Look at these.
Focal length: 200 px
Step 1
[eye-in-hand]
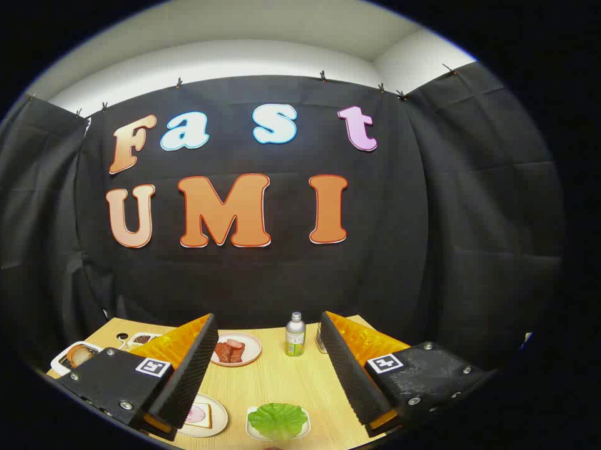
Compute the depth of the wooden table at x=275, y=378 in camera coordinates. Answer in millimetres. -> approximately 427 millimeters
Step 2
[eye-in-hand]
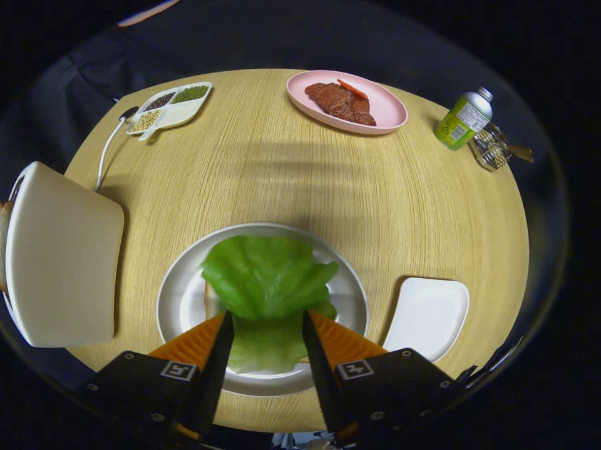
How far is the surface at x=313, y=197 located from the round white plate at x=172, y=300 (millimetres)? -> approximately 201 millimeters
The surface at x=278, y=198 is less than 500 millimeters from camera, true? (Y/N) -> Y
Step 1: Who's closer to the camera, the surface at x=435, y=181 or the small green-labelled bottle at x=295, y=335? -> the small green-labelled bottle at x=295, y=335
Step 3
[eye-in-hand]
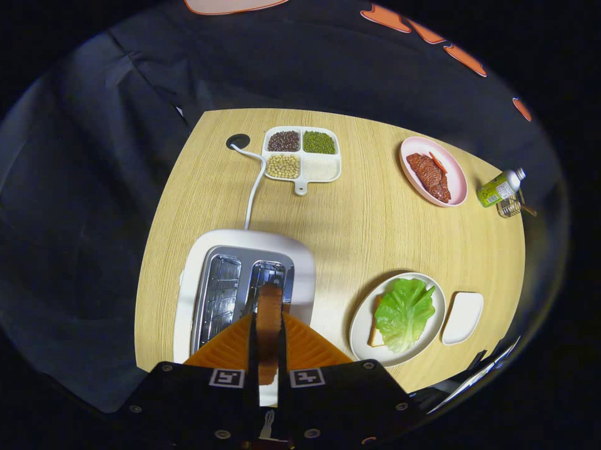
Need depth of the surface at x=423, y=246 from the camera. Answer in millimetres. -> approximately 364 millimeters
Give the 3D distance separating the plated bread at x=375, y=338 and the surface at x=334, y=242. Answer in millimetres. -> approximately 211 millimeters
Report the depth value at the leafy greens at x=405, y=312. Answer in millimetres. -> approximately 292 millimeters
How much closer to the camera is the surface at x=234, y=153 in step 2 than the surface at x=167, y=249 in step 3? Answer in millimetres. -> 88 millimeters
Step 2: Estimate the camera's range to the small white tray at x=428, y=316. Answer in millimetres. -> approximately 192 millimeters
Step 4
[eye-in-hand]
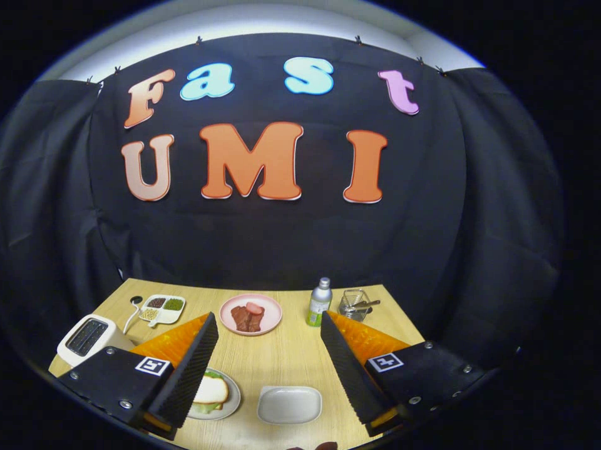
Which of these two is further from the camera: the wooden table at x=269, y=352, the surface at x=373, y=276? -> the surface at x=373, y=276
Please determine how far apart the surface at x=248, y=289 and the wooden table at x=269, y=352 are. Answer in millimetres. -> approximately 446 millimeters
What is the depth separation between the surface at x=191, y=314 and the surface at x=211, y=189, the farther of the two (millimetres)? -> approximately 148 millimeters
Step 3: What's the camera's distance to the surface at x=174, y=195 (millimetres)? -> approximately 382 millimeters
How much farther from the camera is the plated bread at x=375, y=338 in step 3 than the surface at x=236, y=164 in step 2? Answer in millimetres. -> 43 millimeters
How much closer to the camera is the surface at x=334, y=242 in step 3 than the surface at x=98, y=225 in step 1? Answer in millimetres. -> 302 millimeters
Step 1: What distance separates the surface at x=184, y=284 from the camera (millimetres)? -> approximately 771 millimeters
